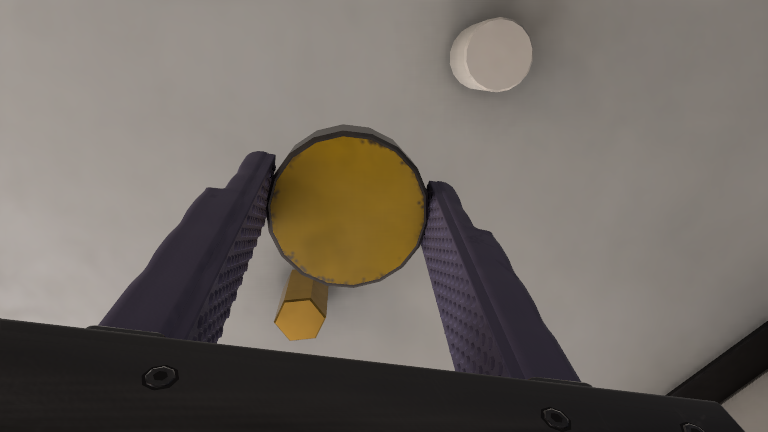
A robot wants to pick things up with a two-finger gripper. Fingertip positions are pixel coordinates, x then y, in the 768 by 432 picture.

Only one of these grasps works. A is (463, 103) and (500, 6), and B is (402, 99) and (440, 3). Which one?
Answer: A

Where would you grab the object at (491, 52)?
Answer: [[482, 2], [486, 107]]

